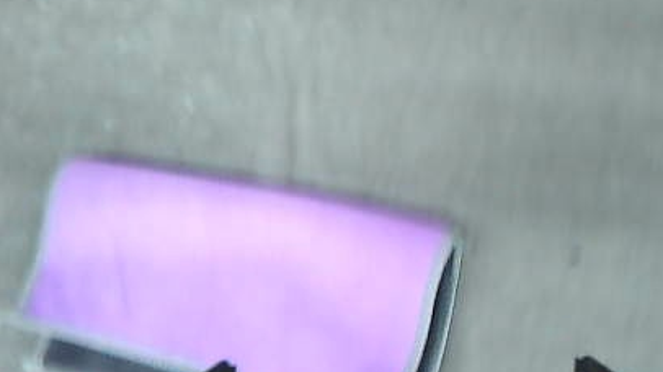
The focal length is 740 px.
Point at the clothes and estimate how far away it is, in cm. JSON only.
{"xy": [250, 292], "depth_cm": 40.0}
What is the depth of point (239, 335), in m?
0.40
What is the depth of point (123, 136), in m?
0.45
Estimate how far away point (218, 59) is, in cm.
44.8
